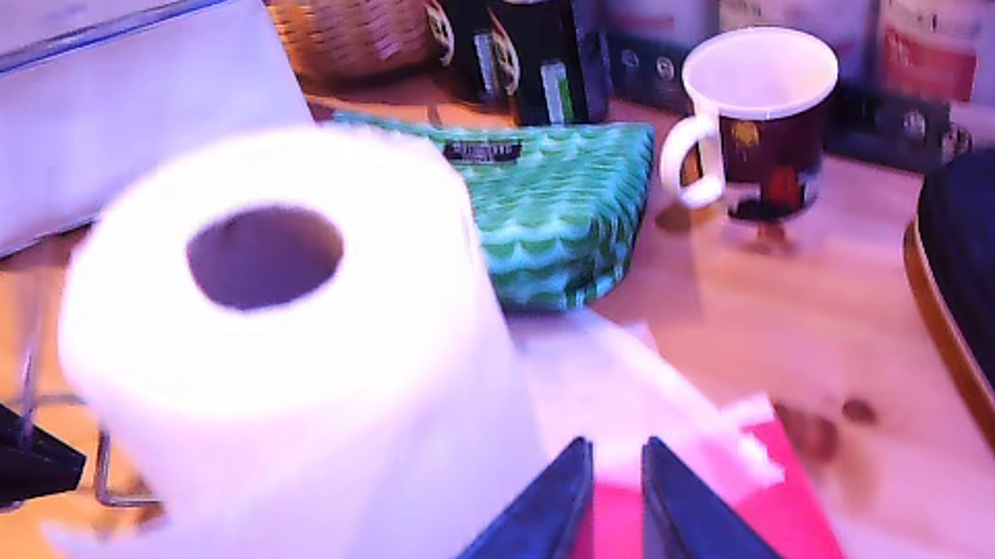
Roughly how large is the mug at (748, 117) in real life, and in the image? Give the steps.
Real size ~ 9.2 cm
Opposite edges: (736, 183), (767, 27)
Apparent size = sqrt((767 - 736)**2 + (183 - 27)**2) = 159 px
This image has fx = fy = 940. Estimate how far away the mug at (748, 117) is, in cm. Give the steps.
Distance = focal length * real size / apparent size = 940 * 9.2 / 159 = 54.4 cm
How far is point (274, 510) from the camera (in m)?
0.193
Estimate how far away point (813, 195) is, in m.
0.532
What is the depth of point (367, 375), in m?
0.195
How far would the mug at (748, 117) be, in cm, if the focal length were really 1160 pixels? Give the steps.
Distance = focal length * real size / apparent size = 1160 * 9.2 / 159 = 67.1 cm
